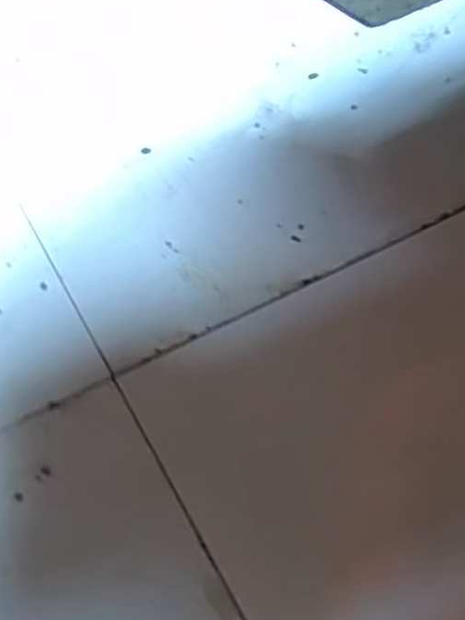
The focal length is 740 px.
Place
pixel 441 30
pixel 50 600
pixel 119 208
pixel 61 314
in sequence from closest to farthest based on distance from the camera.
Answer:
1. pixel 50 600
2. pixel 61 314
3. pixel 119 208
4. pixel 441 30

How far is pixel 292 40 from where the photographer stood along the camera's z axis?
2.250ft

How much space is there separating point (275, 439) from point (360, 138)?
0.900ft

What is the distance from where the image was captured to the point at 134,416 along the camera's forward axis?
0.458 m

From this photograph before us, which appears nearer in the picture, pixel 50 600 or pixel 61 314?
pixel 50 600

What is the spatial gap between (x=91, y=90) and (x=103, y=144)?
87 mm

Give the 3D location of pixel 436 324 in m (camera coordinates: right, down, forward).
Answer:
(0.134, 0.008, 0.496)

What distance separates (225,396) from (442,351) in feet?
0.469

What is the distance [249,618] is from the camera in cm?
39.4

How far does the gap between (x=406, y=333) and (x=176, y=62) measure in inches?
13.89

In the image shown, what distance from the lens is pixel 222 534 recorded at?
0.422 meters

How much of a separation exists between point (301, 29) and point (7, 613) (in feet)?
1.833

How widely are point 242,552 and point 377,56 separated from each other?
0.466m

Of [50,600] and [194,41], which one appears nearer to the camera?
[50,600]

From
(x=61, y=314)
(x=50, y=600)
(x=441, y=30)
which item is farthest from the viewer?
(x=441, y=30)

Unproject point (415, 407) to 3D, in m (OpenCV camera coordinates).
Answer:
(0.113, 0.059, 0.471)

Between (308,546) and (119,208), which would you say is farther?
(119,208)

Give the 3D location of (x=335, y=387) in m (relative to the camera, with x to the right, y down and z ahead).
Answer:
(0.065, 0.048, 0.479)

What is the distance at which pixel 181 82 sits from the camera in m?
0.650

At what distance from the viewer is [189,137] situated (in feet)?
1.982

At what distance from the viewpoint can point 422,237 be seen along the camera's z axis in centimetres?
53.8

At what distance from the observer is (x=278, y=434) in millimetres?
459

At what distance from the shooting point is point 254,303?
19.88 inches
